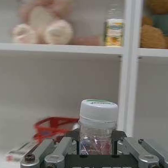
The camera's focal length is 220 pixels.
1. How far away does the point at (150, 10) sit from the point where this was shot?
approximately 713 mm
2. How far back from the lens is the point at (126, 67)?
approximately 522 mm
3. Tell me the distance from the viewpoint to the point at (67, 94).
approximately 793 mm
4. From the camera, how far is the point at (112, 61)?
approximately 725 mm
5. the point at (160, 9) or the point at (149, 35) nearer to camera
the point at (149, 35)
6. How far does the point at (125, 114) lie from the point of view of this shot?
approximately 524 mm
7. How far do you reckon the point at (149, 35) is from the point at (160, 9)?
approximately 174 mm
8. Distance between the point at (125, 114) and the point at (126, 67) please
approximately 114 mm
